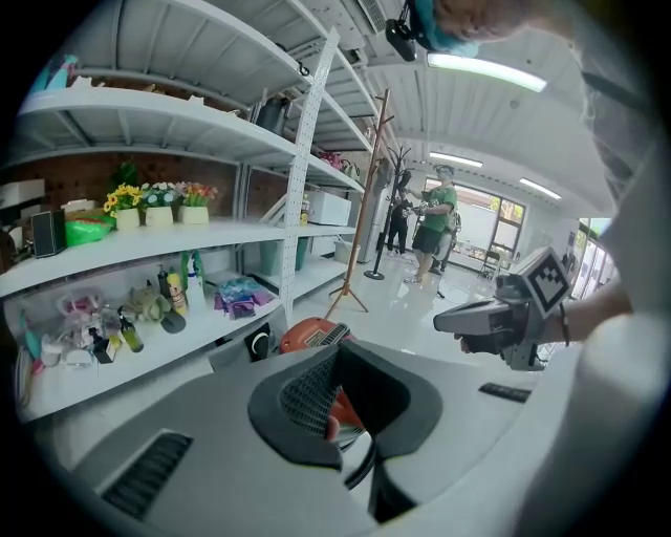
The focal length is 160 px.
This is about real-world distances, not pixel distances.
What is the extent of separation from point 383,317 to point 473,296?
79.29 inches

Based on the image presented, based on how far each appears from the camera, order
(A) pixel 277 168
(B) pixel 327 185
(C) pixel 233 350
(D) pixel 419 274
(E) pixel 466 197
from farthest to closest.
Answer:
(E) pixel 466 197
(D) pixel 419 274
(B) pixel 327 185
(A) pixel 277 168
(C) pixel 233 350

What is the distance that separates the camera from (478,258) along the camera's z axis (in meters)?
4.152

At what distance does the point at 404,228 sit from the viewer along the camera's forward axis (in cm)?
344.4

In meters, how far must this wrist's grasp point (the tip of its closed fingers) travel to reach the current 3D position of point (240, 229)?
0.691

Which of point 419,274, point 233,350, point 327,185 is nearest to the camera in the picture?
point 233,350

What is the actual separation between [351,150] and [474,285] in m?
3.365

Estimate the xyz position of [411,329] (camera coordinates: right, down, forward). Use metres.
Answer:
(0.582, 0.489, 1.143)

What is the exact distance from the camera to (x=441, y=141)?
2.337 metres

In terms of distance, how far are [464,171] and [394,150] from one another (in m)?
2.621

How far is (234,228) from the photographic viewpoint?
0.617 metres

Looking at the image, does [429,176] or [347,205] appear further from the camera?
[429,176]

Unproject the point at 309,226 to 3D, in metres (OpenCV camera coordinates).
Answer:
(-0.197, -0.297, 1.083)

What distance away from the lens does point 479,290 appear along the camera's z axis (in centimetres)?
249.6

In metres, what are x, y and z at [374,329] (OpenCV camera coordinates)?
(0.266, 0.446, 1.085)

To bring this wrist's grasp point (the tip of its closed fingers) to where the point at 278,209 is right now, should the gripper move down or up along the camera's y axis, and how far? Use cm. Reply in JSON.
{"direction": "up", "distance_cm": 38.7}

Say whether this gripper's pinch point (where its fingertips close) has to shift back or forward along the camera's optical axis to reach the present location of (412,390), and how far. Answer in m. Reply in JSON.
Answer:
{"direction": "back", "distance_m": 0.063}

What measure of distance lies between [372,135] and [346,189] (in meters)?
0.630

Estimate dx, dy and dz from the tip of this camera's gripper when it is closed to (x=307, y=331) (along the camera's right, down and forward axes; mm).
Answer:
(-82, 104, 261)

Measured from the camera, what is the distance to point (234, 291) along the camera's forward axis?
74.0 centimetres

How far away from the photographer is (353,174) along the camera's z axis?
1.294m

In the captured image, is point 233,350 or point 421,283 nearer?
point 233,350

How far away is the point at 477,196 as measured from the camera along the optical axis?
372.9 cm

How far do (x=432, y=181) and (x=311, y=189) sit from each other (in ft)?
14.489

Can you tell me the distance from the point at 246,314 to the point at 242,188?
899mm

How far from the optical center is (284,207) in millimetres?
836

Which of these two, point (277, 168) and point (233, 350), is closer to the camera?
point (233, 350)
